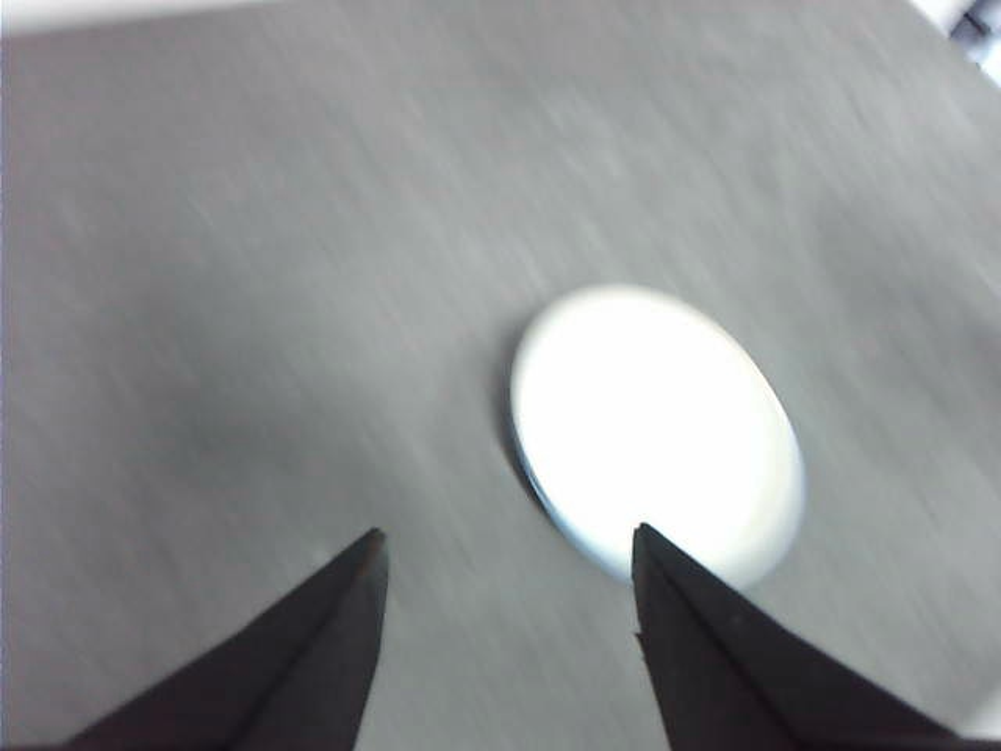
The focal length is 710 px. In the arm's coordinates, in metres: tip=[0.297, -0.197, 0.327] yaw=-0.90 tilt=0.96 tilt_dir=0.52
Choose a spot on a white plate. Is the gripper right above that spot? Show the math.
White plate: pixel (659, 432)
Where the gripper would land: (398, 748)
Offset right in the image ≈ 0.162 m
Offset up in the image ≈ 0.197 m
Image right, in the arm's axes = (cos(yaw), sin(yaw)) = (cos(-0.90), sin(-0.90)) = (0.622, -0.783)
Image up, in the arm's axes = (-sin(yaw), cos(yaw)) = (0.783, 0.622)
Move = offset right × image right + offset up × image up = 0.162 × (0.622, -0.783) + 0.197 × (0.783, 0.622) = (0.255, -0.004) m
Target = tip + move = (0.297, -0.197) + (0.255, -0.004) = (0.552, -0.201) m
Length of the move = √(0.255² + (-0.004)²) = 0.255 m
Lined up (within 0.02 m)? 0.255 ≥ 0.02, so no
